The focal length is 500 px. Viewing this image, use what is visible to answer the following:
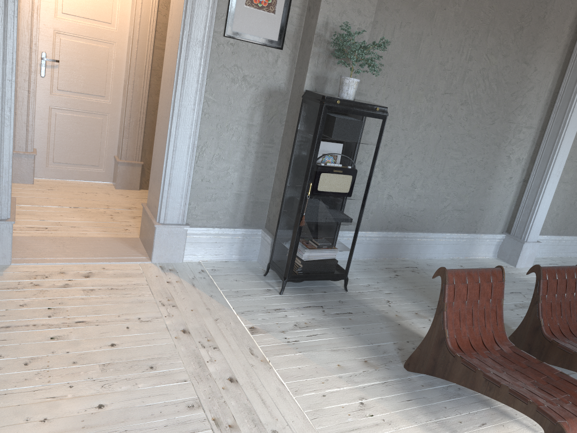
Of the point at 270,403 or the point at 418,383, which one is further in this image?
the point at 418,383

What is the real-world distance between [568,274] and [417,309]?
1.11 meters

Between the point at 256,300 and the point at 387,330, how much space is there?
944mm

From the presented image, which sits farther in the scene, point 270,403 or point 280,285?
point 280,285

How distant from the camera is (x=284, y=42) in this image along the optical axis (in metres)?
3.68

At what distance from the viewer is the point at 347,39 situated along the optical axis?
11.0 ft

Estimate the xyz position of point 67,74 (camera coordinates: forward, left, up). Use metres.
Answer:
(4.83, 2.34, 1.38)

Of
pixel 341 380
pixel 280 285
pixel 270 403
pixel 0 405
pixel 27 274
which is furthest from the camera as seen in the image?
pixel 280 285

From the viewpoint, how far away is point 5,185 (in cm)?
314

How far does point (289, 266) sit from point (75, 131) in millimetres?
2895

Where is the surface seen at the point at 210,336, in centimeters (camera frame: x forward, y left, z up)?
(297, 59, -72)

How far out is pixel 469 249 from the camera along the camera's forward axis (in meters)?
5.48

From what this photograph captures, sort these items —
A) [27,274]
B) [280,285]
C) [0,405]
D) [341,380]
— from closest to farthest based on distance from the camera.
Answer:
[0,405] < [341,380] < [27,274] < [280,285]

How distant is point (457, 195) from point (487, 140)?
0.62 m

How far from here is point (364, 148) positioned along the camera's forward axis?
11.8ft

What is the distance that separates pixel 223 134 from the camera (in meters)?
3.70

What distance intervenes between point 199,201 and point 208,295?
763 mm

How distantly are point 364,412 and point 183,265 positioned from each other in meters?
1.87

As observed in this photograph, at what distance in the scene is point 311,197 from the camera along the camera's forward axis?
3518 millimetres

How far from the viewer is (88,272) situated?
11.2 feet

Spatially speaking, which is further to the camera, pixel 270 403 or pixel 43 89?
pixel 43 89

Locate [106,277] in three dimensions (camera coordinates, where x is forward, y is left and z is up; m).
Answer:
(3.40, 1.38, -0.41)

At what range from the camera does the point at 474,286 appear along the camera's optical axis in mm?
2926
